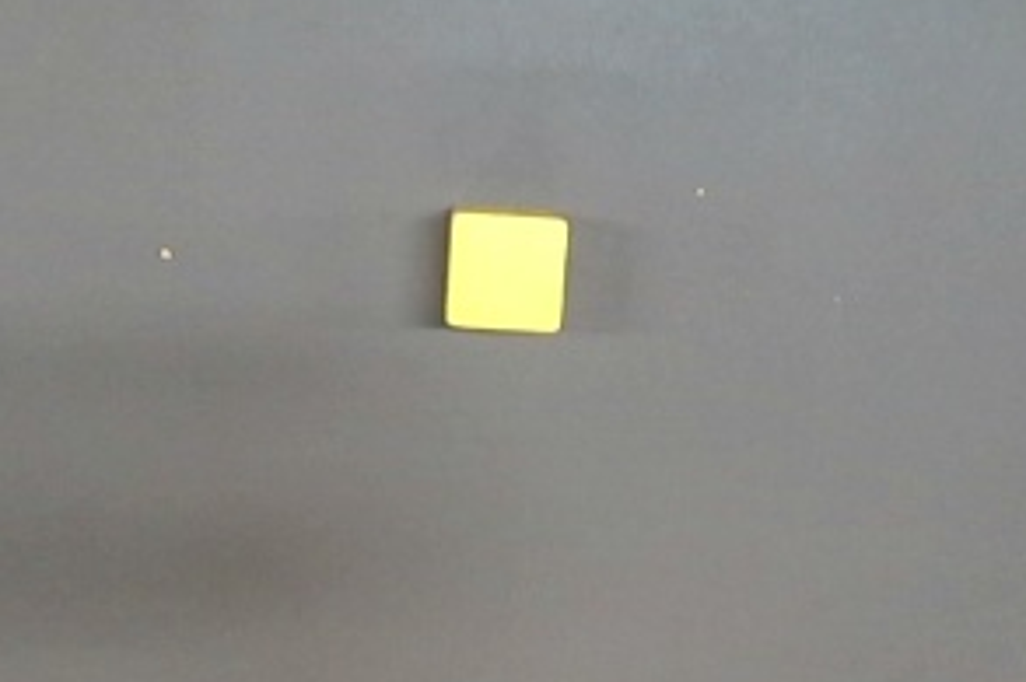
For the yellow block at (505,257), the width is 0.050 m.
